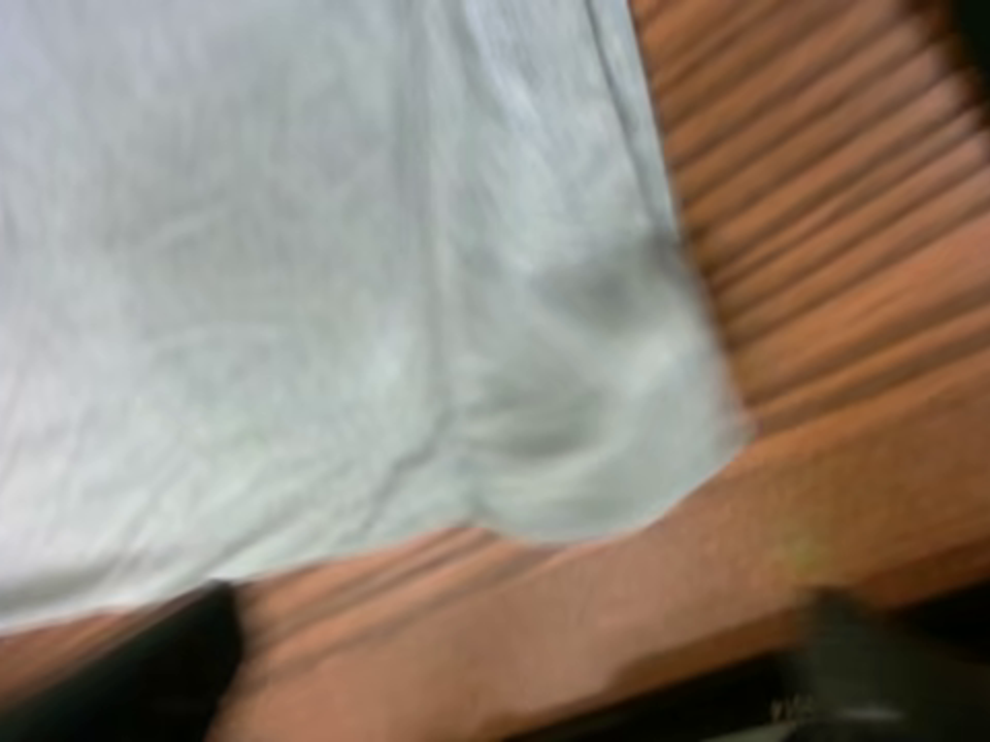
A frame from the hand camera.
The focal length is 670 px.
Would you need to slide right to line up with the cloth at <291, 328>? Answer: no
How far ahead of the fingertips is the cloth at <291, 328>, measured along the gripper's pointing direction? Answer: 9.3 cm ahead.
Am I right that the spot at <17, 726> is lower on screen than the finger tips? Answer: Yes.
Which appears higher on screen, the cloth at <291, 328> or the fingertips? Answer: In the 2D image, the cloth at <291, 328> appears higher than the fingertips.
